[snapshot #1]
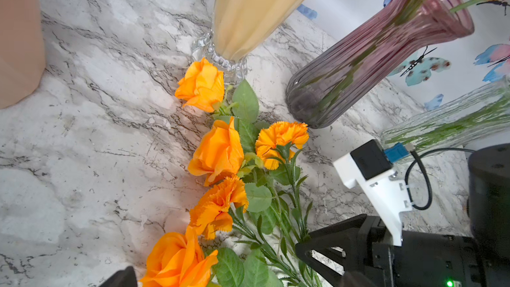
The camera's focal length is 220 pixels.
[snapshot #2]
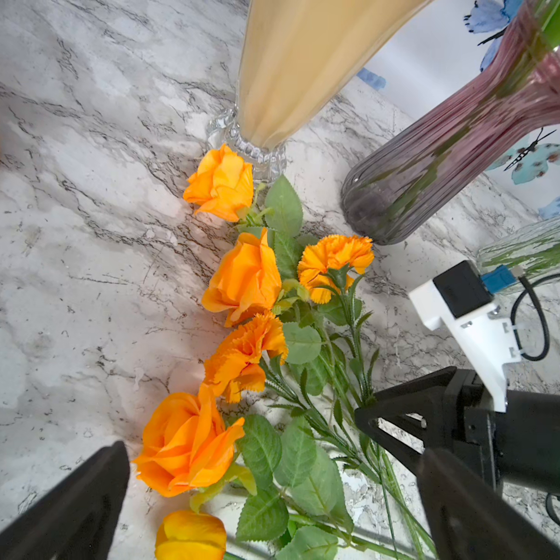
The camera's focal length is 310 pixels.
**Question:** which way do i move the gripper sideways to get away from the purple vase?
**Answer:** left

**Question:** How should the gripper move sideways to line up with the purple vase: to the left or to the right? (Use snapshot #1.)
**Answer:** right

